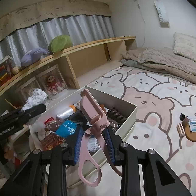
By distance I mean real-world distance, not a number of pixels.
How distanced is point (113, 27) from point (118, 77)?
99.4 centimetres

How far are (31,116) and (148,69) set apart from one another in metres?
0.864

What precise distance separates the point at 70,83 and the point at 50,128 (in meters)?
0.411

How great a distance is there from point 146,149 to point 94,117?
270mm

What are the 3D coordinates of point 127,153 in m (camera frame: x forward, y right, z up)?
(0.062, 0.024, -0.043)

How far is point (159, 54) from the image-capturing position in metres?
0.623

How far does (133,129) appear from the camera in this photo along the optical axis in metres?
0.324

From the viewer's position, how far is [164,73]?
62.3 centimetres

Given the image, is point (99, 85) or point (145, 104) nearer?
point (145, 104)

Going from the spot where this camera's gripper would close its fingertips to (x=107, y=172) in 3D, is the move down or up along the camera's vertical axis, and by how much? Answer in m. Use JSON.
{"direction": "down", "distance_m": 0.173}

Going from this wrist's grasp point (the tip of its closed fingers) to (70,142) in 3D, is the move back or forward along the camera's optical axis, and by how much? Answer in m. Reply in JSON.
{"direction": "back", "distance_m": 0.048}

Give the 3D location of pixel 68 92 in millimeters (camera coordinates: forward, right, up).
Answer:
(623, -202, 41)

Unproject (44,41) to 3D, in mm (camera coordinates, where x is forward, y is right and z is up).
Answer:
(598, -448, 502)

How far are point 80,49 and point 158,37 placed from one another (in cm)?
98.8

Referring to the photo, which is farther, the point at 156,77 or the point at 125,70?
the point at 125,70

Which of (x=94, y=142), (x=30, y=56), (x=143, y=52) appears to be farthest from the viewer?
(x=143, y=52)

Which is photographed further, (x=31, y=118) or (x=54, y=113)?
(x=54, y=113)

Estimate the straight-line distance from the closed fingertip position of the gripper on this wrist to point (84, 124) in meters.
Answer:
0.177

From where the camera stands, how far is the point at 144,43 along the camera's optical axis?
97.6 cm

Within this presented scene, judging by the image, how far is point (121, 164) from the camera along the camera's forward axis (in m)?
0.060

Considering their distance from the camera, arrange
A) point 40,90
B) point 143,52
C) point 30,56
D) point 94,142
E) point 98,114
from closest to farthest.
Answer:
1. point 98,114
2. point 40,90
3. point 94,142
4. point 30,56
5. point 143,52

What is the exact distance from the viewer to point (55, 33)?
2.068ft

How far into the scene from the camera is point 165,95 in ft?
1.457

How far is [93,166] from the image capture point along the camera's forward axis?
0.617 feet

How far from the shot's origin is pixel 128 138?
0.304m

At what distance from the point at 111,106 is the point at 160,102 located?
28.8 cm

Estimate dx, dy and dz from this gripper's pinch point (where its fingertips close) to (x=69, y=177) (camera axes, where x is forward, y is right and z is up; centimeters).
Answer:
(1.0, -5.4, -12.4)
